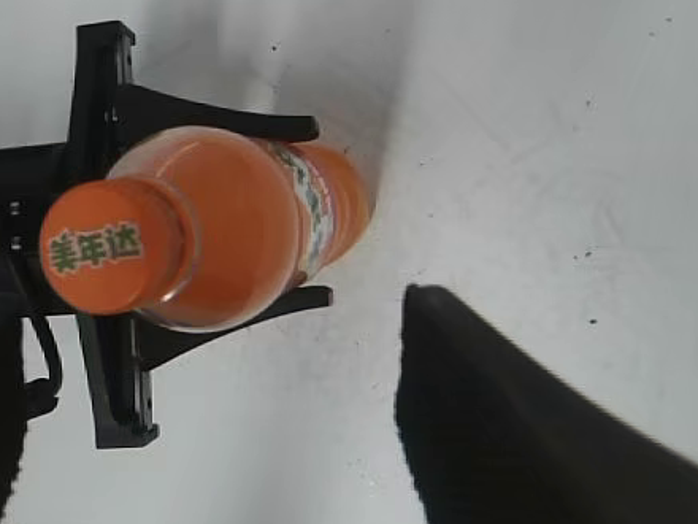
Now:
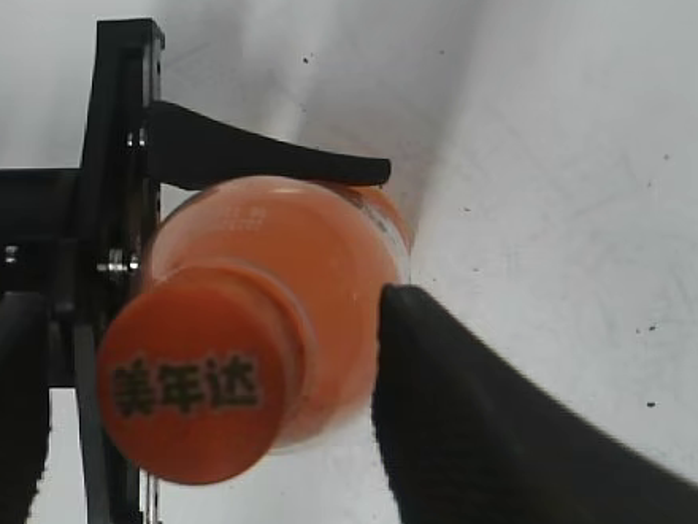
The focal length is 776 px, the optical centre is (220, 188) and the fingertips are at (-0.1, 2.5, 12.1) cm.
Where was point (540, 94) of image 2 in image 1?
[476, 58]
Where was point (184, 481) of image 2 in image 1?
[99, 309]
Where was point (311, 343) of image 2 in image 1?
[195, 229]
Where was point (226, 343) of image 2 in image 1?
[117, 218]
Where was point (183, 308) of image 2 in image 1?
[92, 197]
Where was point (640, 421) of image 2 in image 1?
[583, 337]
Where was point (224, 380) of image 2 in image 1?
[118, 240]
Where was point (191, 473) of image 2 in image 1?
[101, 302]
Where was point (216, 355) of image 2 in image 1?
[111, 225]
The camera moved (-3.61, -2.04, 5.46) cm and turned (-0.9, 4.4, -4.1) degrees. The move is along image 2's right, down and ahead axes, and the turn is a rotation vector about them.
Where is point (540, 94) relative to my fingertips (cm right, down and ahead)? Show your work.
Match in image 1: (476, 58)
Lens distortion: small
With the camera's turn undone = (476, 58) rotated by (0.9, -4.4, 4.1) degrees = (421, 65)
Disparity in x = 421 - 540 = -119 px
Pixels from centre = 421 - 220 = 201 px
Depth = (focal length * move right - pixels from centre * move ahead) / disparity = (776 * (-3.61) - 201 * 5.46) / (-119) = (-2801.36 - 1097.46) / (-119) = -3898.82 / (-119) = 32.8 cm
Right of the camera = (x - centre x) * depth / focal length = (540 - 220) * 32.8 / 776 = 13.5 cm
Down from the camera = (y - centre y) * depth / focal length = (94 - 188) * 32.8 / 776 = -4.0 cm
From the fingertips = (right, down, depth) - fingertips = (13.5, -4.0, 32.8) - (-0.1, 2.5, 12.1) = (13.6, -6.5, 20.7) cm
Between the fingers? no
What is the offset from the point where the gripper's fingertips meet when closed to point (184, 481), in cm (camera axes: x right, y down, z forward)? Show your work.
Match in image 1: (99, 309)
Lens distortion: small
With the camera's turn undone = (99, 309) rotated by (0.9, -4.4, 4.1) degrees = (29, 287)
Disparity in y = 287 - 481 = -194 px
Pixels from centre = 287 - 188 = 99 px
Depth = (focal length * move down - pixels from centre * move ahead) / disparity = (776 * (-2.04) - 99 * 5.46) / (-194) = (-1583.04 - 540.54) / (-194) = -2123.58 / (-194) = 10.9 cm
Right of the camera = (x - centre x) * depth / focal length = (184 - 220) * 10.9 / 776 = -0.5 cm
Down from the camera = (y - centre y) * depth / focal length = (481 - 188) * 10.9 / 776 = 4.1 cm
From the fingertips = (right, down, depth) - fingertips = (-0.5, 4.1, 10.9) - (-0.1, 2.5, 12.1) = (-0.4, 1.6, -1.2) cm
Between the fingers? yes
